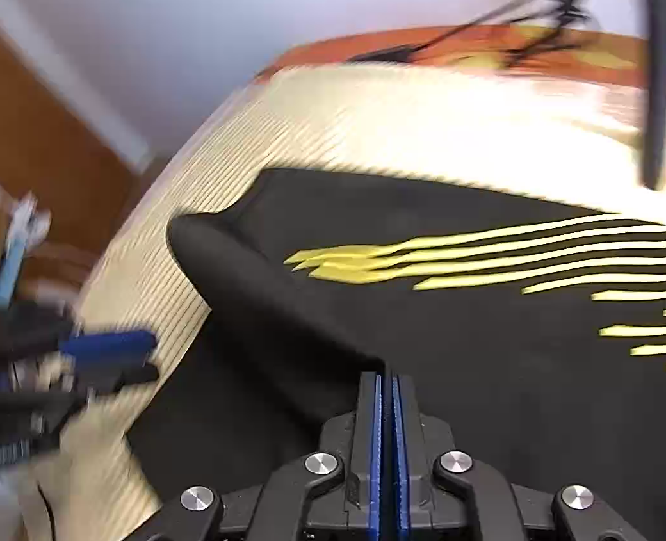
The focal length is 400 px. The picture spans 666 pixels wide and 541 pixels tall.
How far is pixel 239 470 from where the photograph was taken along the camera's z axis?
15.8cm

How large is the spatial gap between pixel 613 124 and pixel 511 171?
6.6 centimetres

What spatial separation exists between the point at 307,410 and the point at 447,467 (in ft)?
0.26

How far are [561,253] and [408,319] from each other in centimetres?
7.0

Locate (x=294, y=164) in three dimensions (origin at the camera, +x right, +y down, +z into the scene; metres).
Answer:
(-0.027, -0.073, 0.270)

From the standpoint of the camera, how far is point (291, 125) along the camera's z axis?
0.31 meters

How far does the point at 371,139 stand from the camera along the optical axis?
24.4 cm

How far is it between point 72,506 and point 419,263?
0.31m

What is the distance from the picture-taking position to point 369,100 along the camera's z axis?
0.27 meters

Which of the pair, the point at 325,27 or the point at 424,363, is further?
the point at 325,27

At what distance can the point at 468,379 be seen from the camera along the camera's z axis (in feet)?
0.44

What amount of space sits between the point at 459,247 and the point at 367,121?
132mm

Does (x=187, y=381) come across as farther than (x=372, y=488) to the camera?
Yes

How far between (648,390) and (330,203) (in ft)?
0.59

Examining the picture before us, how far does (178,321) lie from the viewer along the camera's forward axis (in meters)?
0.25

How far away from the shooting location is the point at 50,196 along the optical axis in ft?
3.94

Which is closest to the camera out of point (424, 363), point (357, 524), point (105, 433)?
point (357, 524)

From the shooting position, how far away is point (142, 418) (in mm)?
201

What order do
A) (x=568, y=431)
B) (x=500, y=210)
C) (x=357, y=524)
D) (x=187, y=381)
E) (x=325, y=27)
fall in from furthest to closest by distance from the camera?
(x=325, y=27) > (x=187, y=381) > (x=500, y=210) > (x=568, y=431) > (x=357, y=524)

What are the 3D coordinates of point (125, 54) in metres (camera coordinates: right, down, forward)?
(-0.500, -0.504, 0.738)

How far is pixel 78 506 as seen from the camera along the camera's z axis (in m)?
0.21

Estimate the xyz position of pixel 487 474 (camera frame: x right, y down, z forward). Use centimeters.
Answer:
(2.9, 4.0, 6.6)

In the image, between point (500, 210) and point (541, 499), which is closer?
point (541, 499)
